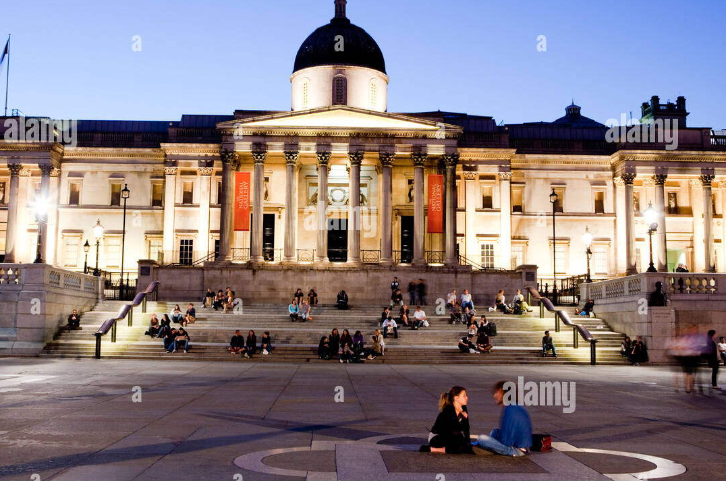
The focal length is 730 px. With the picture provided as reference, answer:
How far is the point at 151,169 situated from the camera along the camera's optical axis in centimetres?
5849

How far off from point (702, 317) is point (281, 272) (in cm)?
2566

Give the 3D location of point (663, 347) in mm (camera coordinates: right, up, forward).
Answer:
(13228, -4699, 32557)

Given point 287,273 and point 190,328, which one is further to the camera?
point 287,273

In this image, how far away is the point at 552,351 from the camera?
3144 cm

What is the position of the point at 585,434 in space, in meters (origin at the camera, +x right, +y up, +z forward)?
(3.41, -2.98, 11.26)

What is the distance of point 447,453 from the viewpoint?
30.4 feet

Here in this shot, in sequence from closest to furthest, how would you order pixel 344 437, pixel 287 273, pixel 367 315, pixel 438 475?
pixel 438 475, pixel 344 437, pixel 367 315, pixel 287 273

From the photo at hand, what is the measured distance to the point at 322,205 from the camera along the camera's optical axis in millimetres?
51196

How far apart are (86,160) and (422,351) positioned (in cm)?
3812

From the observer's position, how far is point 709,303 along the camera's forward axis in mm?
33884

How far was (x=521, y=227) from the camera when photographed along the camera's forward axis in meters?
58.2

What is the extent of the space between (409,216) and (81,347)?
100.0 ft

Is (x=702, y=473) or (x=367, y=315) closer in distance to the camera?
(x=702, y=473)

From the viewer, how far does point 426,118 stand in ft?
176

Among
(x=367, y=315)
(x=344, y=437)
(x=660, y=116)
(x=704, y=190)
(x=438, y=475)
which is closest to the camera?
(x=438, y=475)

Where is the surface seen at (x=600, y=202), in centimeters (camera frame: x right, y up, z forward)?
(1905, 303, 5943)

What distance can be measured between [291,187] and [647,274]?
2636 cm

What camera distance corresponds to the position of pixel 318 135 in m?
52.4

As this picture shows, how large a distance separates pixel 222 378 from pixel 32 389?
19.0 feet

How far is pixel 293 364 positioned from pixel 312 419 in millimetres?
16264

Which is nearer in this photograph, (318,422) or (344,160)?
(318,422)

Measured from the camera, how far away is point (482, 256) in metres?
56.8
